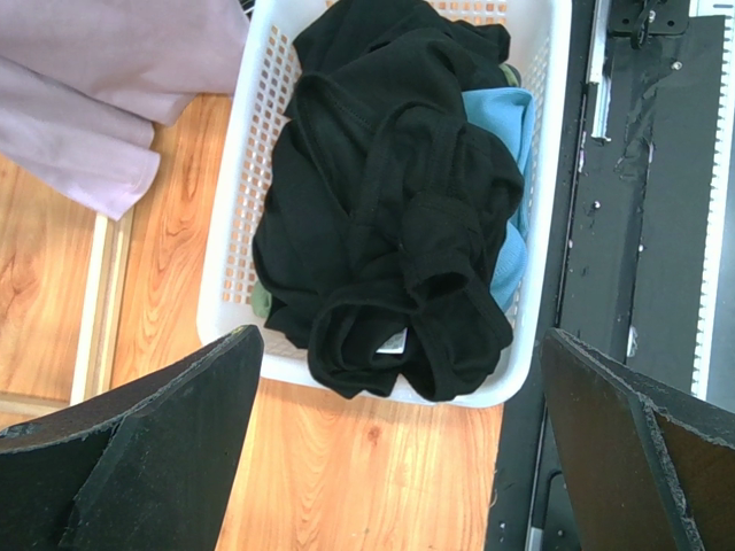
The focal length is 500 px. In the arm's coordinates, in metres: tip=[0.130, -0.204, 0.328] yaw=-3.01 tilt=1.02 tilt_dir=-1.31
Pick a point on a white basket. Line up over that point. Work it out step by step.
White basket: pixel (265, 98)
Where the gripper would land: (457, 344)
Offset right in the image ≈ -0.173 m
Offset up in the image ≈ 0.212 m
Image right, in the arm's axes = (cos(yaw), sin(yaw)) = (cos(-3.01), sin(-3.01)) = (-0.991, -0.131)
Image up, in the arm's axes = (-sin(yaw), cos(yaw)) = (0.131, -0.991)
Move = offset right · image right + offset up · image up = -0.173 · (-0.991, -0.131) + 0.212 · (0.131, -0.991) = (0.199, -0.187) m
Goal = tip + move = (0.130, -0.204) + (0.199, -0.187) = (0.329, -0.391) m
Distance to move = √(0.199² + (-0.187)²) = 0.273 m
Lined up already (within 0.02 m)? 0.273 ≥ 0.02, so no
